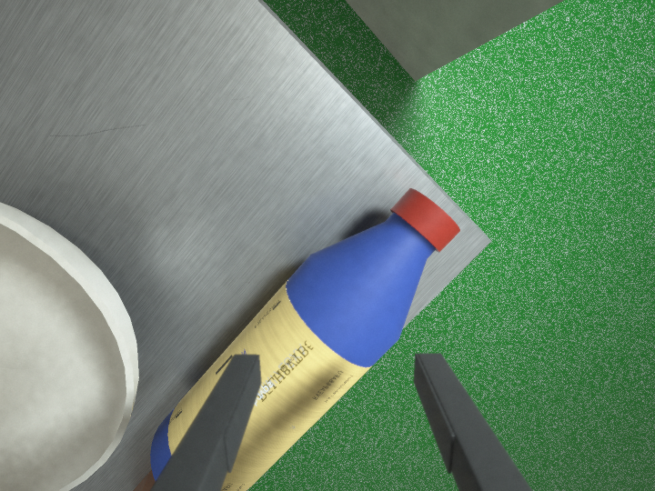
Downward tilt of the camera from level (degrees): 71
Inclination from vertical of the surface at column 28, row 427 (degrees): 49
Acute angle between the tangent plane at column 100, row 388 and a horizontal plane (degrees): 41
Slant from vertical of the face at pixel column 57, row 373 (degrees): 85
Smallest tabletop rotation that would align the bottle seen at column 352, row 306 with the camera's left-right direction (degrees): 48
